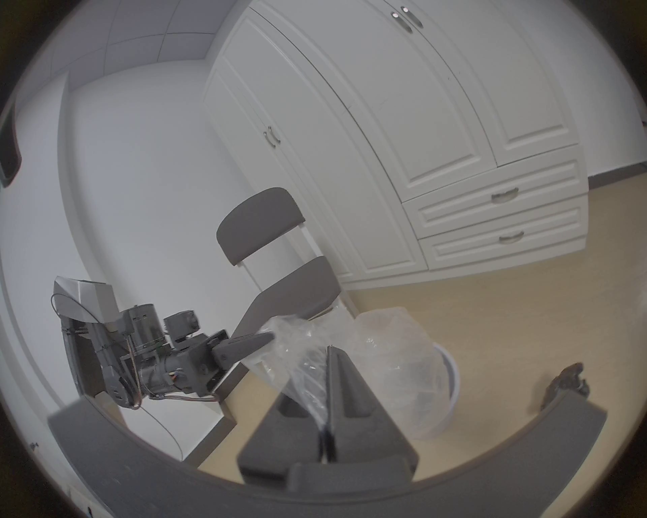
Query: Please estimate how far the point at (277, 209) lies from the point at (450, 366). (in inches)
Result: 29.1 in
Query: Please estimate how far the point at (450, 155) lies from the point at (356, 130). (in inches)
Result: 14.5 in
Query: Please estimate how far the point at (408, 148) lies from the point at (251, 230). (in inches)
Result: 27.3 in
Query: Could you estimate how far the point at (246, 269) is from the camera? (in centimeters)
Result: 76.3 cm
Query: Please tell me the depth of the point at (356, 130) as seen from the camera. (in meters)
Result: 0.588 m
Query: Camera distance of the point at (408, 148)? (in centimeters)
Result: 53.7 cm
